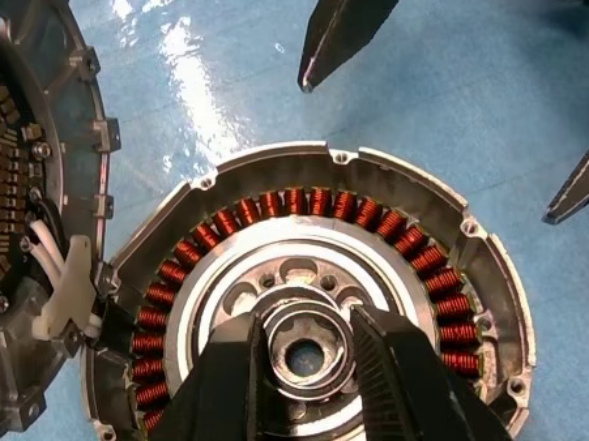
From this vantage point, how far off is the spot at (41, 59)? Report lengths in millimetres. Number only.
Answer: 97
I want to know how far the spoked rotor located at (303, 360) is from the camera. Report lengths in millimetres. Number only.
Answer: 107
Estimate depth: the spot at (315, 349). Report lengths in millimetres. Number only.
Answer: 108
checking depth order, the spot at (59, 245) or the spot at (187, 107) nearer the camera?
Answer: spot at (59, 245)
